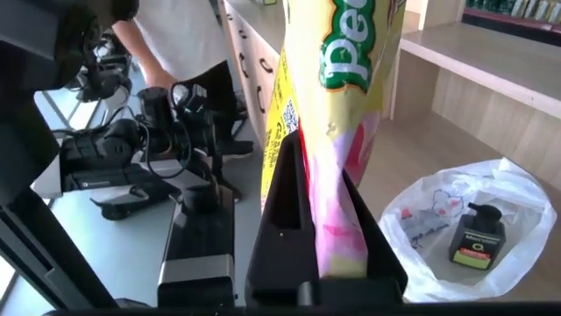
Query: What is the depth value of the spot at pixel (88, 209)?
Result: 2082 mm from the camera.
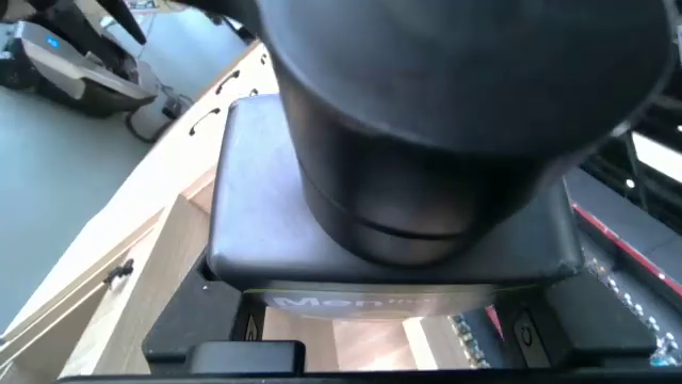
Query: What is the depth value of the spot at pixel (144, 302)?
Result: 468 mm from the camera.
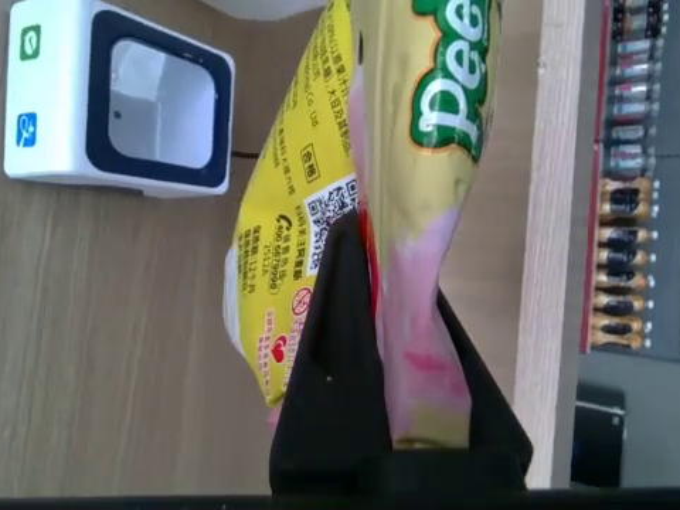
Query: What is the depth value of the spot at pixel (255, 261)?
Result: 134 mm from the camera.
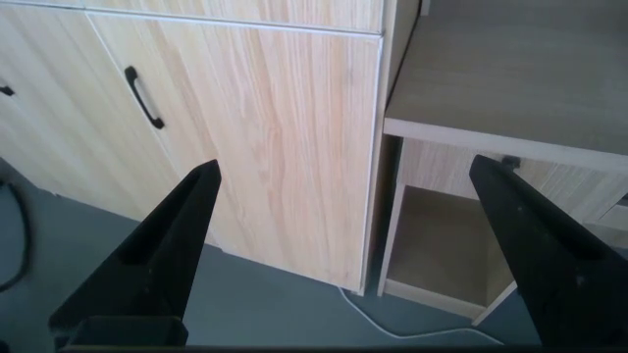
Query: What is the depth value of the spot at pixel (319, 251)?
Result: 821 mm from the camera.
